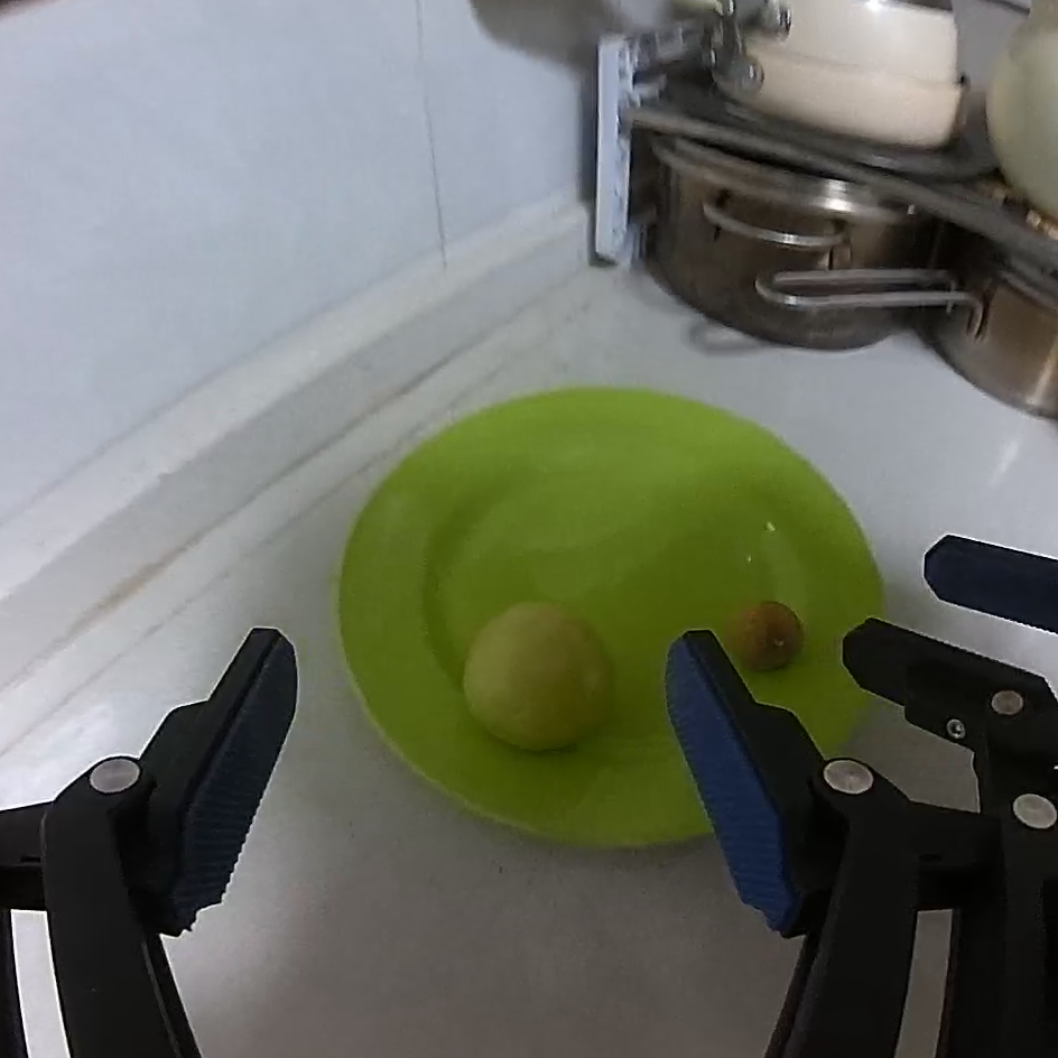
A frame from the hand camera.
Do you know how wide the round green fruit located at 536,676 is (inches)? Approx. 1.9 in.
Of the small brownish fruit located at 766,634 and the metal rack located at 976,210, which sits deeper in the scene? The metal rack.
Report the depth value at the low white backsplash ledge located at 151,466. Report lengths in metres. Approx. 0.285 m.
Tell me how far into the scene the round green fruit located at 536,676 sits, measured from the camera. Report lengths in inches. Approx. 8.2 in.
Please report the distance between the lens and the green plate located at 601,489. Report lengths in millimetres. Approx. 317 mm.
